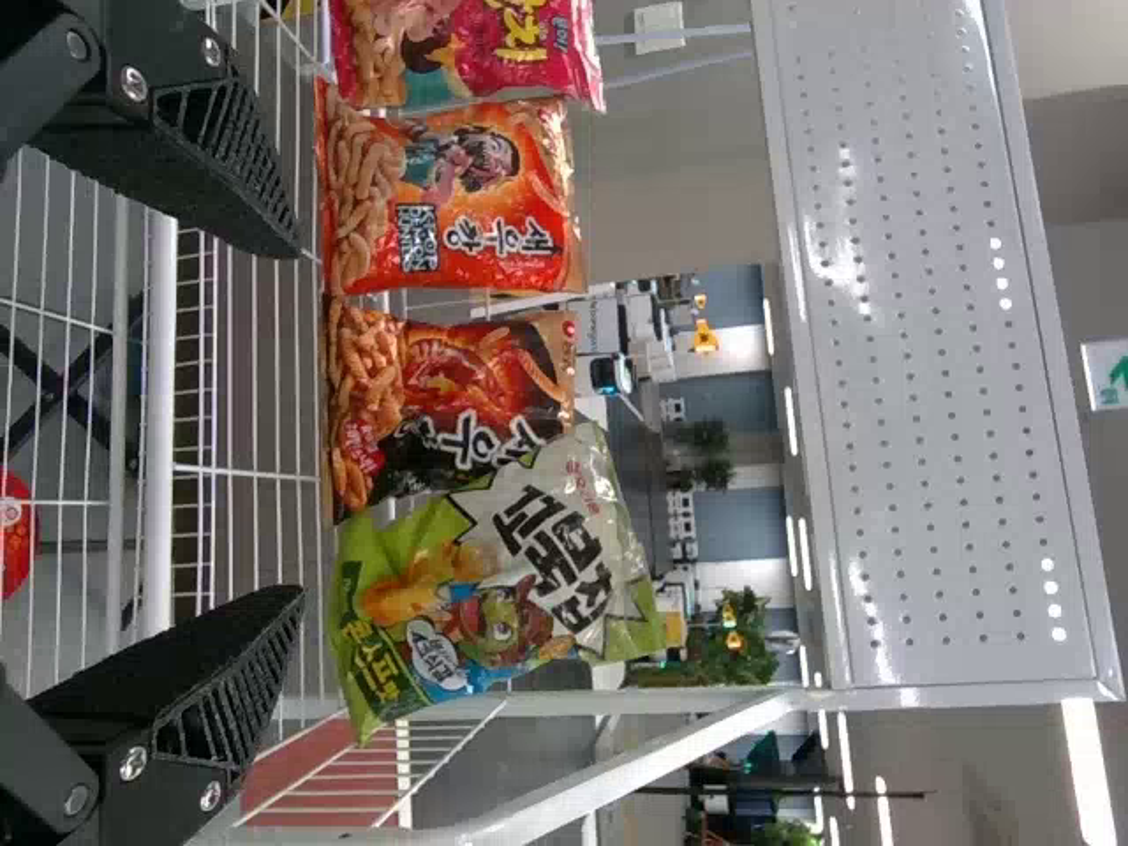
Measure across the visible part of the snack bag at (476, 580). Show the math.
True span ≈ 21.8 cm
Edges: (330, 626), (632, 533)
Span in the image = √((632 − 330)² + (626 − 533)²) = 316 px
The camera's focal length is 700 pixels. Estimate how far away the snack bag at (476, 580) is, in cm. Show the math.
Depth = focal length × true span ÷ span in the image = 700 × 21.8 ÷ 316 = 48.3 cm
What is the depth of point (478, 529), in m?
0.48
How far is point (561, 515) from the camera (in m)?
0.48
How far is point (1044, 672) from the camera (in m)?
0.47
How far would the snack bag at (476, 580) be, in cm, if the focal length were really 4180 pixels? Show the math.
Depth = focal length × true span ÷ span in the image = 4180 × 21.8 ÷ 316 = 288.4 cm
